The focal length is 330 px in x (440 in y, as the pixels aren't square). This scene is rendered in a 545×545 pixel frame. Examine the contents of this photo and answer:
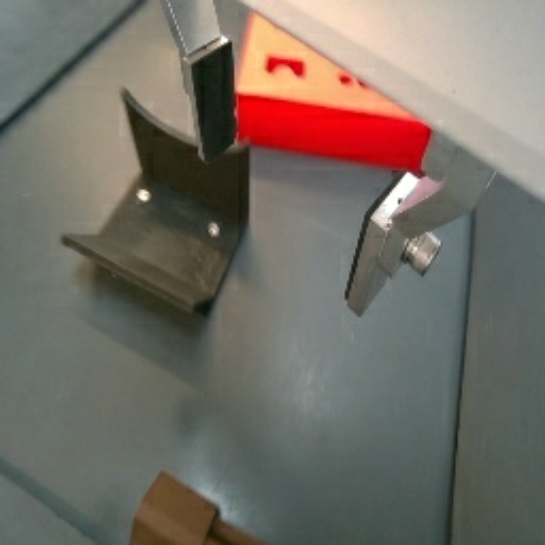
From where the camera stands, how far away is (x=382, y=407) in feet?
0.84

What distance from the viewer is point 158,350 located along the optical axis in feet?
0.87

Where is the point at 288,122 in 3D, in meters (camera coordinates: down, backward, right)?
(-0.118, -0.349, 0.023)

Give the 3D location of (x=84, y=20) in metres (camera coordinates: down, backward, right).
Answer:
(-0.249, -0.432, -0.239)

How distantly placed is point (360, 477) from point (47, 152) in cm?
38.4

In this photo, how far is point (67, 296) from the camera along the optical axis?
0.926ft

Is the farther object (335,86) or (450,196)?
(335,86)

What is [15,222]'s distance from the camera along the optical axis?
31.2 cm

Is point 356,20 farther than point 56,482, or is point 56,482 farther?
point 56,482

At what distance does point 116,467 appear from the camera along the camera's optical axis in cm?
22.9

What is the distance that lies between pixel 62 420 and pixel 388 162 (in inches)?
13.91

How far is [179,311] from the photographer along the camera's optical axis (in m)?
0.28

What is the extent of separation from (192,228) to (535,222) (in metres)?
0.30

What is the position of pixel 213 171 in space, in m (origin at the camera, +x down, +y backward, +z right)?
(-0.068, -0.296, -0.046)

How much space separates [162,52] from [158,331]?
1.027 feet

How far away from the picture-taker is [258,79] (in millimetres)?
344

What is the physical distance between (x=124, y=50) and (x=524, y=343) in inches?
19.79

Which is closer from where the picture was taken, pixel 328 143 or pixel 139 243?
pixel 139 243

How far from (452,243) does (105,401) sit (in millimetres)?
329

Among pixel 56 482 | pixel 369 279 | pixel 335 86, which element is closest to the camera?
pixel 369 279

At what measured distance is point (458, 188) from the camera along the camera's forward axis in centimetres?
8.6

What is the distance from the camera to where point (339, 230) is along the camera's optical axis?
32.8cm

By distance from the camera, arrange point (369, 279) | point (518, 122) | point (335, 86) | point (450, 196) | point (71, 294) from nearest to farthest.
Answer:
1. point (518, 122)
2. point (450, 196)
3. point (369, 279)
4. point (71, 294)
5. point (335, 86)
